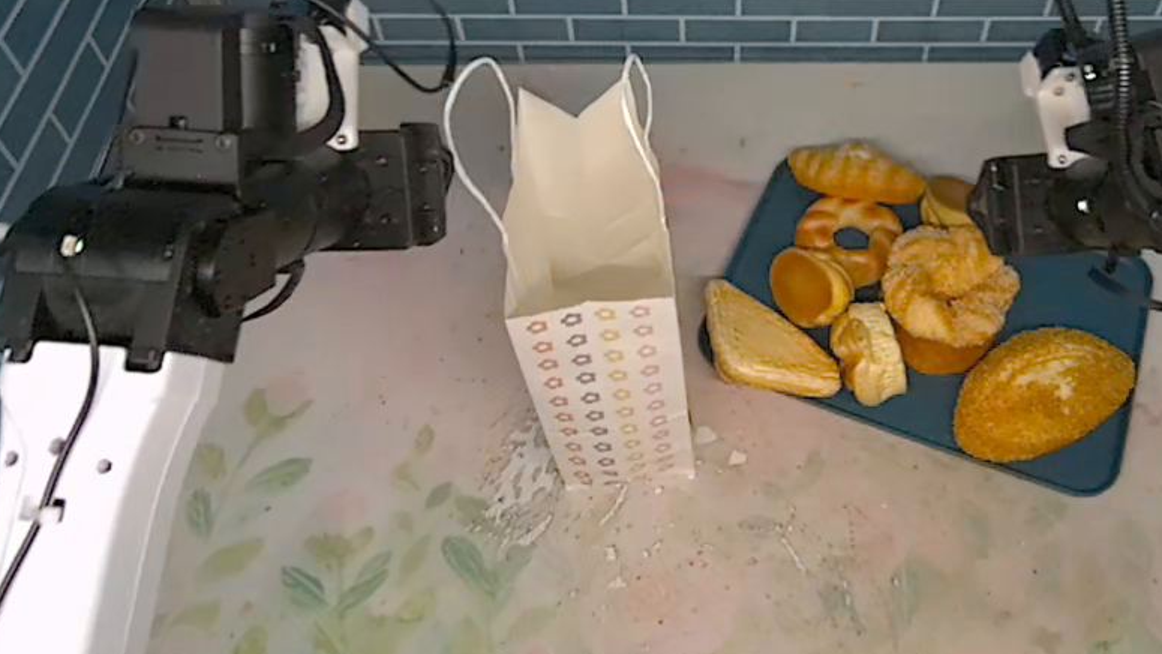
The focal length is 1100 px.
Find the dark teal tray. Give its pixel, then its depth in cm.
(1113, 308), 103.3 cm
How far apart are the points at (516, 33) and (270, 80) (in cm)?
77.0
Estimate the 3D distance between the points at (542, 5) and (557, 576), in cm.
62.6
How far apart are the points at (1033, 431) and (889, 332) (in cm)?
14.2
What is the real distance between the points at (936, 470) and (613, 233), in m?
0.346
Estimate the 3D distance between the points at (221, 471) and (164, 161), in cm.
57.2
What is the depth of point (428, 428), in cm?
96.7
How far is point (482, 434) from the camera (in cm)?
96.4
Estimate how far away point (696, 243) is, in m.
1.083
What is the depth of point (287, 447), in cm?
95.6
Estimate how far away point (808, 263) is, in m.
0.994
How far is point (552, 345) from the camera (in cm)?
74.9
